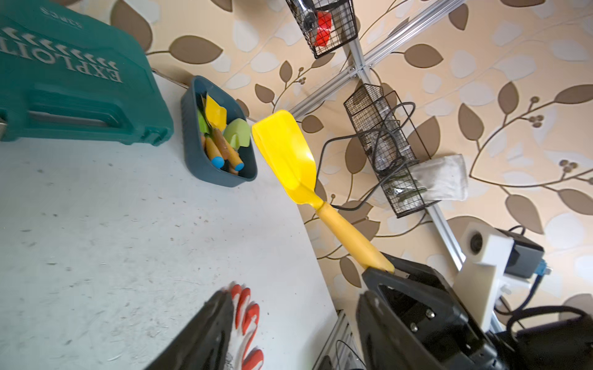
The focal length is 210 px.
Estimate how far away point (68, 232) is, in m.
0.243
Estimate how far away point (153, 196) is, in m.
0.344
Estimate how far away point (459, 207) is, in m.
0.613
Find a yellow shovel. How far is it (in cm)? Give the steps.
Position in the image: (279, 137)
Edge pixels: (265, 118), (366, 268)
Apparent size = sqrt((366 - 265)^2 + (268 - 118)^2) = 181 px
Real size: about 18.2 cm
Depth = focal length * real size / apparent size = 210 * 18.2 / 181 = 21.1 cm
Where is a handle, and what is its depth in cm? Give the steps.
Position in the image: (357, 244)
Edge pixels: (320, 208), (381, 269)
Apparent size = sqrt((381 - 320)^2 + (269 - 208)^2) = 86 px
Real size: about 8.8 cm
Depth = focal length * real size / apparent size = 210 * 8.8 / 86 = 21.5 cm
